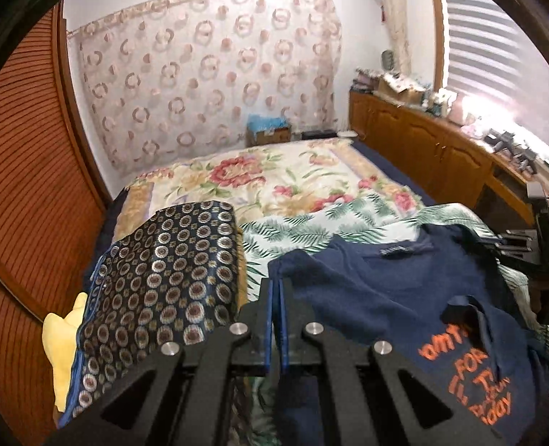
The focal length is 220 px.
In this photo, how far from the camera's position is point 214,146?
1.828 m

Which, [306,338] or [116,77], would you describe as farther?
[116,77]

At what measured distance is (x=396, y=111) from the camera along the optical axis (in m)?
1.360

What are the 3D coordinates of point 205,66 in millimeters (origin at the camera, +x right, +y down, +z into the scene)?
(-548, -1250, 1376)

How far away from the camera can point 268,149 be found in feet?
4.127

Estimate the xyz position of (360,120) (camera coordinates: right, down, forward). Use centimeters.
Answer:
(82.6, -99.1, 185.2)

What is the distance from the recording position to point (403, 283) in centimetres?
25.0

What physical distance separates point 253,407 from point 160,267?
0.167 metres

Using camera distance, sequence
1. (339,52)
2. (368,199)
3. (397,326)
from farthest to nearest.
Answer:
(339,52) → (368,199) → (397,326)

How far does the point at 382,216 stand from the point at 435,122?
3.392ft

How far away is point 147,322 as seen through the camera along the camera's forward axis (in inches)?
5.69

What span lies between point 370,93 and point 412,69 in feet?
1.723

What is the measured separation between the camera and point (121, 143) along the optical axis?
1.504 m

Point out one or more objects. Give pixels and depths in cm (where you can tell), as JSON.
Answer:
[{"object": "floral bedspread", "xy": [278, 175], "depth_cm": 102.9}, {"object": "wooden cabinet", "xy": [436, 146], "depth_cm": 110.9}, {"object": "small navy T-shirt", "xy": [379, 294], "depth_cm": 23.9}, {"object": "dark patterned cushion", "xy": [163, 287], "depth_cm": 17.2}, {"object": "yellow cloth", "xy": [62, 344]}, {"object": "slatted wooden door", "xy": [30, 204]}]

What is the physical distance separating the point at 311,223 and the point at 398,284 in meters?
0.421

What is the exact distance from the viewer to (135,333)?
0.452ft

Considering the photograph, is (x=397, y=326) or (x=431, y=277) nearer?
(x=397, y=326)

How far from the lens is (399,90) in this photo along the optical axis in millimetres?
1241
